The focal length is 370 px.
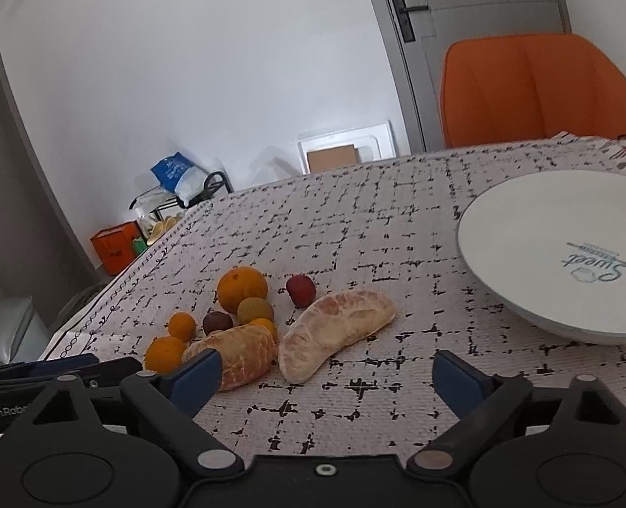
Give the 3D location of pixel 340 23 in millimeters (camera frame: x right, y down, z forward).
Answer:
(114, -1044, 1438)

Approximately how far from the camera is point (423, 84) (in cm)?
149.3

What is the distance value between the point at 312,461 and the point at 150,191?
7.257 ft

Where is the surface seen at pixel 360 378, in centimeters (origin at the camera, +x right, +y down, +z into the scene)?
(2.8, 7.5, 21.2)

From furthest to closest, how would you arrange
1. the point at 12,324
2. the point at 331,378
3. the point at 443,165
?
the point at 12,324
the point at 443,165
the point at 331,378

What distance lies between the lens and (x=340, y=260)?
0.327 metres

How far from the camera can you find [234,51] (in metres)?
1.618

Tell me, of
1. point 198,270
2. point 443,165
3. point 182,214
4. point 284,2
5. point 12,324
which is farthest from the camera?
point 182,214

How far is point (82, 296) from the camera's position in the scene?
7.760ft

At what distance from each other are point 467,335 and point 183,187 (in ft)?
6.134

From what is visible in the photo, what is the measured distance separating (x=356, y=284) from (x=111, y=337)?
25.6cm

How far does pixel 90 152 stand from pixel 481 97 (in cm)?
240.9

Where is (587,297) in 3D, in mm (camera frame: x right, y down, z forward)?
(179, 27, 192)

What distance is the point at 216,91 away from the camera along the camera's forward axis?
1.761 metres

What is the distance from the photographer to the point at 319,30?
1479mm

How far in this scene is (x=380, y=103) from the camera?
1606 millimetres

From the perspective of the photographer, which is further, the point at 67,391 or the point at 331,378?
the point at 331,378

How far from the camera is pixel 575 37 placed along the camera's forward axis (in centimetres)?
56.4

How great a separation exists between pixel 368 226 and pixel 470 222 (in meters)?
0.125

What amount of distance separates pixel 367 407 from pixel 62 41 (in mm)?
2706

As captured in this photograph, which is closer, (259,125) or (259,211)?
(259,211)

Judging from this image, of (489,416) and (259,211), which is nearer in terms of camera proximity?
(489,416)

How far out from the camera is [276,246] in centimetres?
38.8
